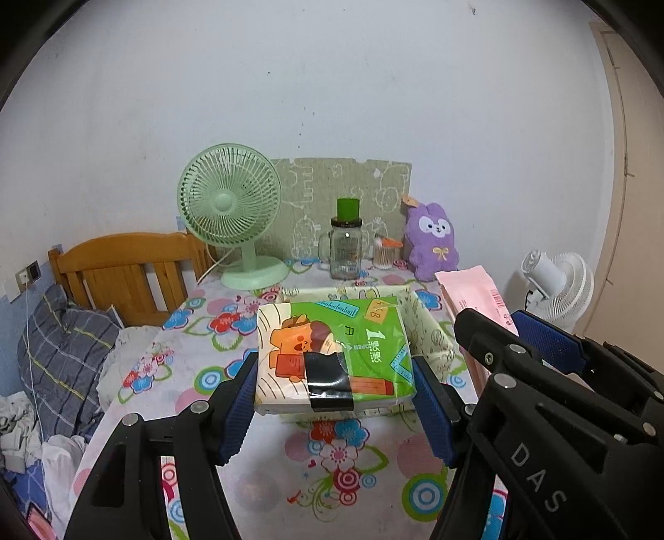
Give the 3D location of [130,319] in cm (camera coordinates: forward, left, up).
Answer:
(76.9, 81.1, -11.3)

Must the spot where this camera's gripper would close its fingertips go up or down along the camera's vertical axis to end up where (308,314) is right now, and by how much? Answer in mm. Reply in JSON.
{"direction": "up", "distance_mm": 24}

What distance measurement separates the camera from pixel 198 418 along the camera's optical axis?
0.07m

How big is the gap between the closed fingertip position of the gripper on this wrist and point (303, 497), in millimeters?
183

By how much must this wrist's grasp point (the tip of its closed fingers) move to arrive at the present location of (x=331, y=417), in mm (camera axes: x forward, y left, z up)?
(140, 4, -111)

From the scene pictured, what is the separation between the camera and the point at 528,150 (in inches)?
22.41

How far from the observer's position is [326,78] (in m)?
0.49

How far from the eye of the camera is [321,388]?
0.327ft

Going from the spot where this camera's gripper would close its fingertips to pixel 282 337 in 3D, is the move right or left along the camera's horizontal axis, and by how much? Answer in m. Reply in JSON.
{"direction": "left", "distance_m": 0.023}

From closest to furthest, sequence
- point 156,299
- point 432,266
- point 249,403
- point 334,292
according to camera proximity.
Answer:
point 249,403 → point 334,292 → point 432,266 → point 156,299

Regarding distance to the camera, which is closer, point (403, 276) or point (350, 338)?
point (350, 338)

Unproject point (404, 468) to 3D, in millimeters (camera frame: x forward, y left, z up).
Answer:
(217, -74, -190)

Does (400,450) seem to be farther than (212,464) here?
Yes

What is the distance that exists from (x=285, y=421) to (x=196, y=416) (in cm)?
23.7

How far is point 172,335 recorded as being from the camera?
40.5 cm

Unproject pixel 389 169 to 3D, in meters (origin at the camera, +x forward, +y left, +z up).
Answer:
(0.625, -0.148, 0.326)

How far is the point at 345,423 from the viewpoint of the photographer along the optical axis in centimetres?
27.5

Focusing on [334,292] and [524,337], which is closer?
[524,337]

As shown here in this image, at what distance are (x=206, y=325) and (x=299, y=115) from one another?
1.808 feet

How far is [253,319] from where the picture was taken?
0.46m

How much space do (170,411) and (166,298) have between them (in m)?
0.61

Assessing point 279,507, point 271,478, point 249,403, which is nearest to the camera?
point 249,403

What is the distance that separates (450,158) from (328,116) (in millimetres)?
359

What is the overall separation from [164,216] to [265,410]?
30.83 inches

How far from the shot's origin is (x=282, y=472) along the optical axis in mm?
215

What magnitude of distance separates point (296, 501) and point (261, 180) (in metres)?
0.49

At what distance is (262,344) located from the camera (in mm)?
111
